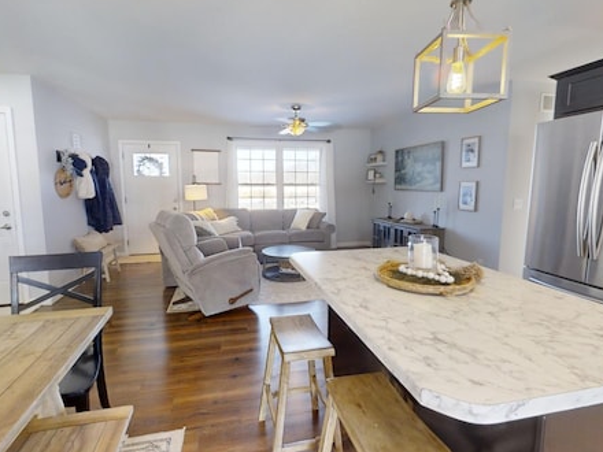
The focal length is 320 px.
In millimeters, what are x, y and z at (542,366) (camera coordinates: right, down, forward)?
(566, 330, 783)

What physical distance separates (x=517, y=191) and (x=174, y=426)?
153 inches

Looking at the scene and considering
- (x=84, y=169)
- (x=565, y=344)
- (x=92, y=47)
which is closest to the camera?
(x=565, y=344)

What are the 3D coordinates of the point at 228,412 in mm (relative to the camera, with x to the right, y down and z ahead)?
(-429, 1083, 1883)

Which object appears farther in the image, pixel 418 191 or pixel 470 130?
pixel 418 191

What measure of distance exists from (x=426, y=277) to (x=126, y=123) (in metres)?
5.79

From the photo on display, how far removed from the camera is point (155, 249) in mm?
5837

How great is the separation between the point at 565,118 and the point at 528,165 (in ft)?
4.68

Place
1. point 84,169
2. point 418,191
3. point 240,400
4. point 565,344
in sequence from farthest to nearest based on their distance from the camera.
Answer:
point 418,191, point 84,169, point 240,400, point 565,344

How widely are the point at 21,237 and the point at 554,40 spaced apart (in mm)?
5070

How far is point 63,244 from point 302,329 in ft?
11.4

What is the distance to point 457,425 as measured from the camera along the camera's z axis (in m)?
1.14

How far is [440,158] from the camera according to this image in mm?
4511

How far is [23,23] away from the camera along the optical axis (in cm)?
208

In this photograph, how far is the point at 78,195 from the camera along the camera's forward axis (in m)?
3.98

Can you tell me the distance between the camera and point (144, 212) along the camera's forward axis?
18.8 feet

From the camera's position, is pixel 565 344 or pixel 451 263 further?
pixel 451 263

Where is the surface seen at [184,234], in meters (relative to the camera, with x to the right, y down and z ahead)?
(-1.11, 0.08, 3.00)

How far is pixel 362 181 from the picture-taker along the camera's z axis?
6.70 metres

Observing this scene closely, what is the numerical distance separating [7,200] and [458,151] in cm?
520

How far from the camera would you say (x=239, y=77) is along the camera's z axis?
3173mm

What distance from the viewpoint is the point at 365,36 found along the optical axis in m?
2.33
